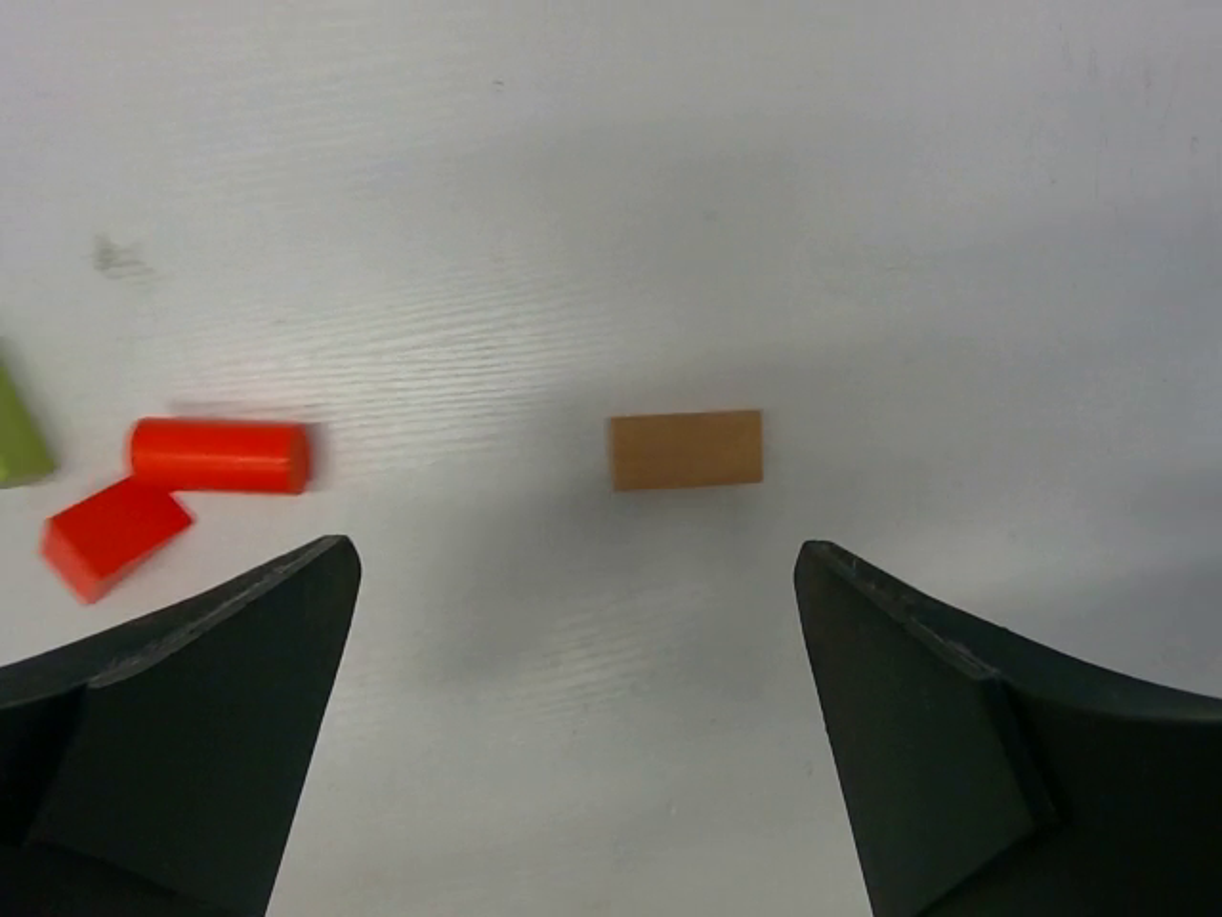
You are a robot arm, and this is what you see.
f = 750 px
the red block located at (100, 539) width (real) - 2.7 centimeters
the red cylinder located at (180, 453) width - 2.3 centimeters
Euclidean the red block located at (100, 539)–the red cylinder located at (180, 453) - 3.9 centimeters
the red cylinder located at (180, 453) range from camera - 24.2 centimeters
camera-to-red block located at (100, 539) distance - 24.3 centimeters
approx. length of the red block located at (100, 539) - 4.2 centimeters
